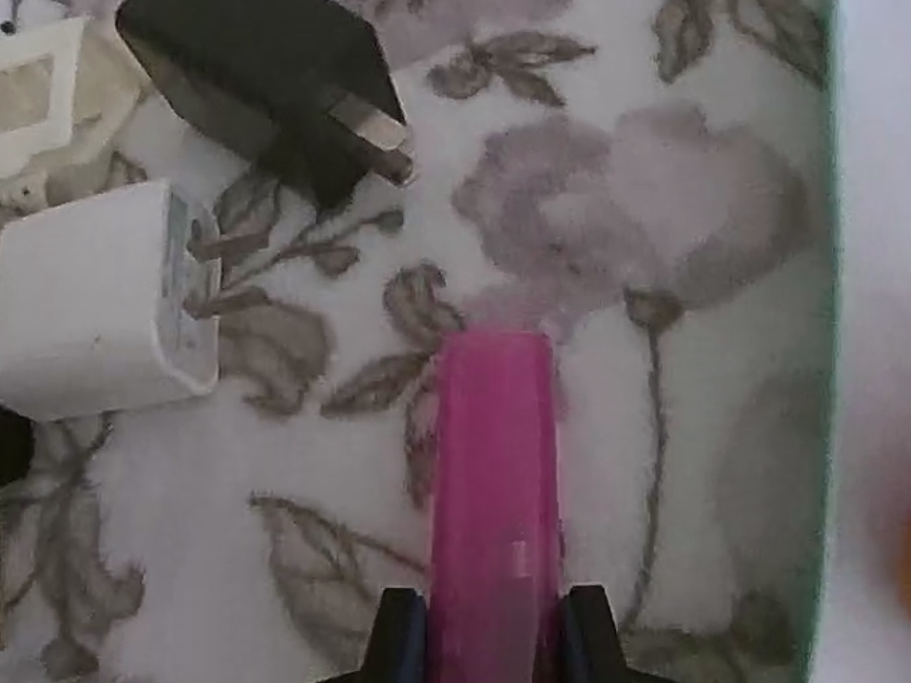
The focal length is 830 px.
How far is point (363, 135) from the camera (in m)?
0.141
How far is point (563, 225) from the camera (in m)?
0.155
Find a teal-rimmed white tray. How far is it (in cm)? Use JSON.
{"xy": [836, 121], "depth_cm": 11.8}
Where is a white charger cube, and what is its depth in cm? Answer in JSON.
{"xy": [94, 316], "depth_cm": 13.8}
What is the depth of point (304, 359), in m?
0.156
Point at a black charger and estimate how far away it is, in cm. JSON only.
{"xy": [267, 68], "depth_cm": 13.5}
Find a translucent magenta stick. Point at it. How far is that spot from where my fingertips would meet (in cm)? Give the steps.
Where the fingertips would meet: at (489, 623), depth ≈ 12.9 cm
Translucent magenta stick: at (493, 509), depth ≈ 12.5 cm
Forward = object depth - fingertip depth = 12.5 - 12.9 = -0.4 cm
Right of the fingertips ≈ 0.1 cm
Down from the fingertips ≈ -1.9 cm
Distance = √(forward² + right² + down²) = √((-0.4)² + 0.1² + (-1.9)²) = 1.9 cm
